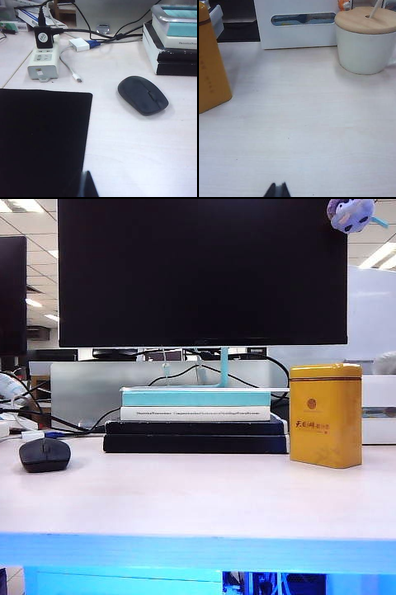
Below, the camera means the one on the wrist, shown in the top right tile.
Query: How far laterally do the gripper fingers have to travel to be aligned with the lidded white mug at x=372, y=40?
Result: Right 10.5 centimetres
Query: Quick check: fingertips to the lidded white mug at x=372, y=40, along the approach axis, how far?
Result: 25.5 centimetres
